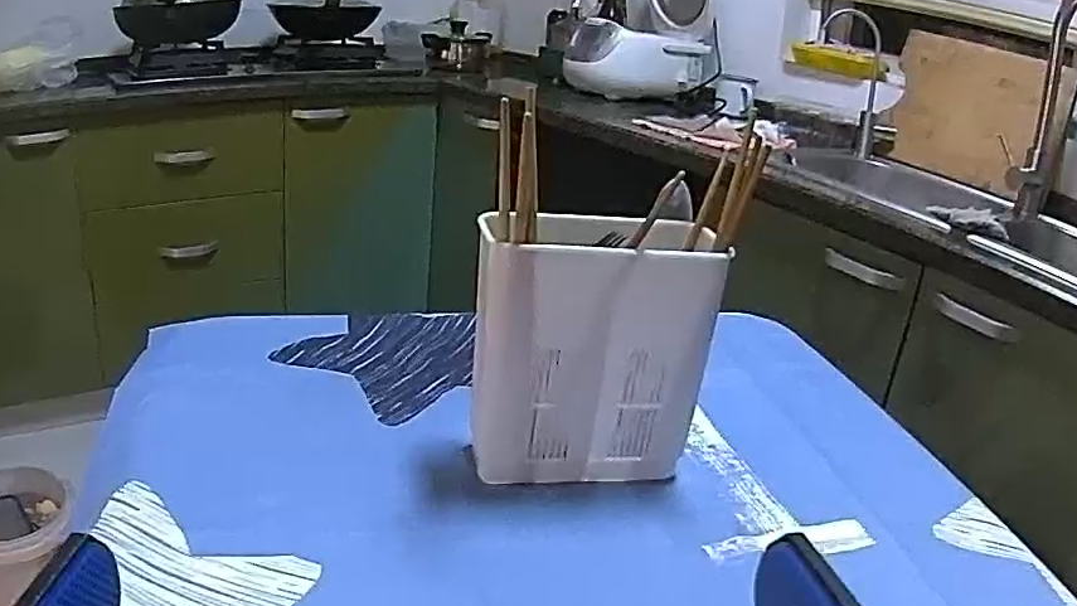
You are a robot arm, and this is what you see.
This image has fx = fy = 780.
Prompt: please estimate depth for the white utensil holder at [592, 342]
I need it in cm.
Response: 43.5 cm.

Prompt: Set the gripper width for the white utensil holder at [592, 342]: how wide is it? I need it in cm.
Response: 14.0 cm.

